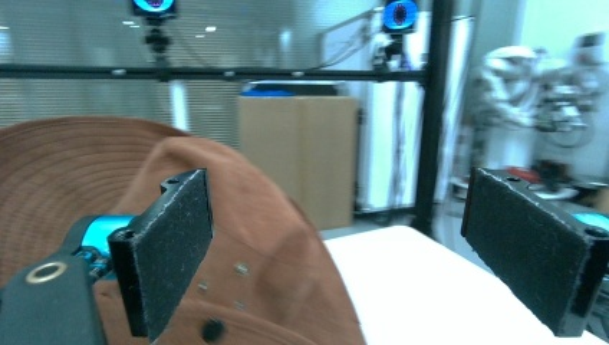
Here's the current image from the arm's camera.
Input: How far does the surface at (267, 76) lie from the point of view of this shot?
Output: Depth: 116.5 centimeters.
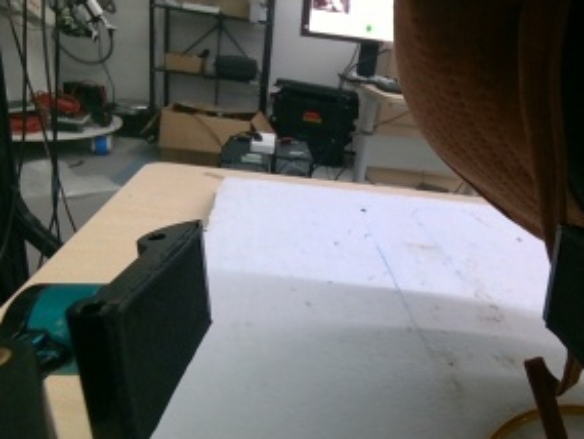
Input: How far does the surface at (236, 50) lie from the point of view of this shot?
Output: Depth: 330.4 centimeters.
